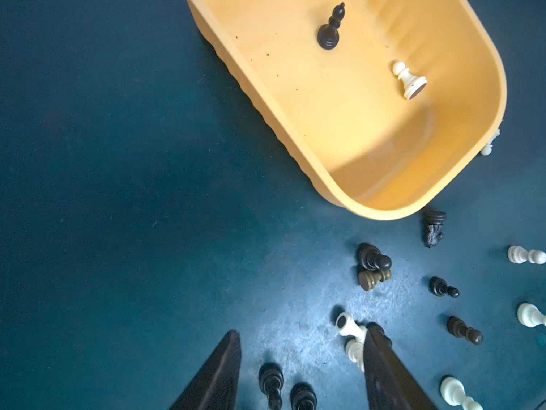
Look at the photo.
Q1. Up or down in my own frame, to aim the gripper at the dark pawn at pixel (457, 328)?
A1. down

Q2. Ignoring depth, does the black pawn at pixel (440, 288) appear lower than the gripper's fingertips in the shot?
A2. no

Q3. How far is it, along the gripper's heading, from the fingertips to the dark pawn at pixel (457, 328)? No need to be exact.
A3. 9 cm

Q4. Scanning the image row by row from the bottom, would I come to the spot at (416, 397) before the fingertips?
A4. yes

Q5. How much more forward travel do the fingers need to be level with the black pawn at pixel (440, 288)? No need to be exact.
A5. 10 cm

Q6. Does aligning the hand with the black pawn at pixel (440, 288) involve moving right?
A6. yes

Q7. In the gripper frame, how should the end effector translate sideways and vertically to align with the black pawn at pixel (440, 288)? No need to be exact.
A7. right 13 cm, down 7 cm

